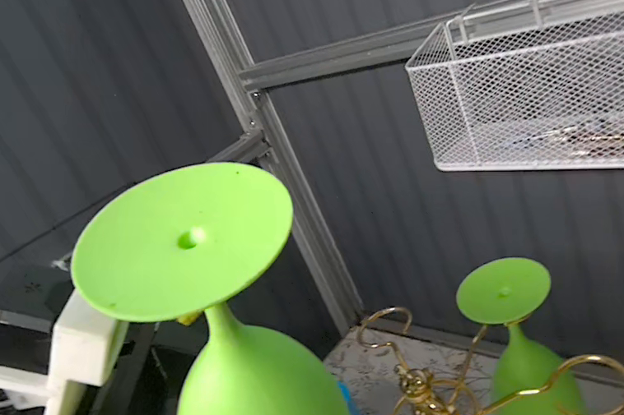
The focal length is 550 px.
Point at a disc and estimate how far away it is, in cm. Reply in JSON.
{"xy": [189, 234], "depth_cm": 19.5}
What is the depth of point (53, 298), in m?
0.22
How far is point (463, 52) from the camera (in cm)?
59.8
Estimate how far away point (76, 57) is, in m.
0.74
